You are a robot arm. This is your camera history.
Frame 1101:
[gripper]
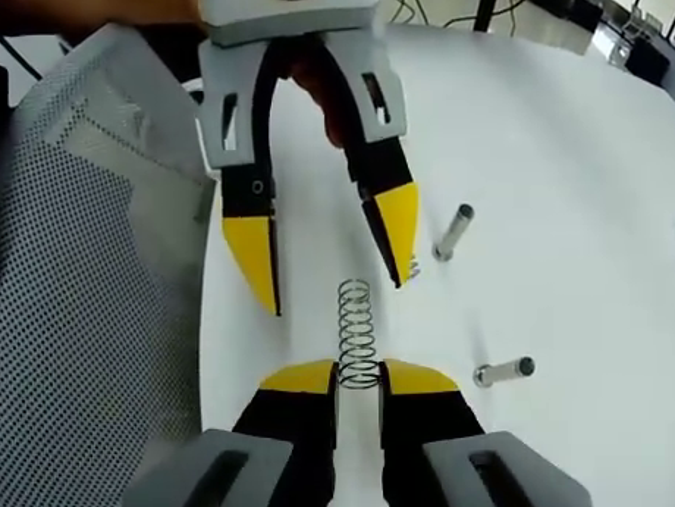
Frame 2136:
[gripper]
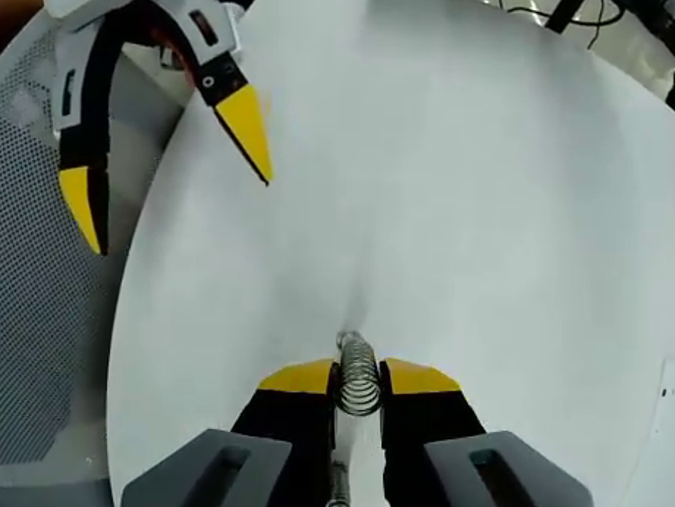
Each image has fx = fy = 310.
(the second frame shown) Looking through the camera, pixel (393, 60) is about 10.0 inches away.
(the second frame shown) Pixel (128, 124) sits 8.2 inches from the camera.
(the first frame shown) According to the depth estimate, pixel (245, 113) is 4.7 inches from the camera.
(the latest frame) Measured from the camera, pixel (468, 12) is 10.9 inches away.
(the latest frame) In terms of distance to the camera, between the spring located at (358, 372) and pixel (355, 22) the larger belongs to pixel (355, 22).
